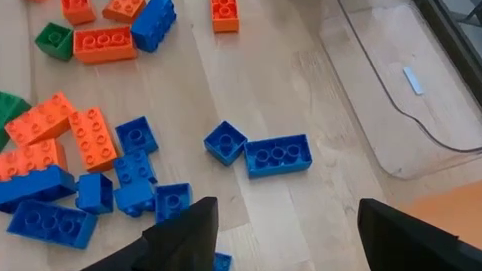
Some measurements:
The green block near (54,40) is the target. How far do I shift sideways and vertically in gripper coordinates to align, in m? The gripper should go 0.249 metres left and 0.047 metres up.
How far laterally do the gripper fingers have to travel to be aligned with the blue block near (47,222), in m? Probably 0.205 metres left.
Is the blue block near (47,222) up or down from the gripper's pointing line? For pointing at the blue block near (47,222), the required vertical shift in the tool frame is down.
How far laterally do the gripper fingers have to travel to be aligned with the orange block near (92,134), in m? Probably 0.181 metres left.
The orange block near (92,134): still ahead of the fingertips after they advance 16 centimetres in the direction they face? Yes.
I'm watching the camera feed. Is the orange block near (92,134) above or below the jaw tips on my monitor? In the image, the orange block near (92,134) is above the jaw tips.
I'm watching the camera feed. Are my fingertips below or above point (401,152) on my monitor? In the picture, the fingertips are below point (401,152).
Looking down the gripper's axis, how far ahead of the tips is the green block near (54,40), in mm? Estimated 296 millimetres.
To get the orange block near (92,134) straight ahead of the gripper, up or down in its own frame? It's down in the gripper's frame.
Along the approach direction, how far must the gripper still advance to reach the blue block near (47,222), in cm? Something like 15.5 centimetres.
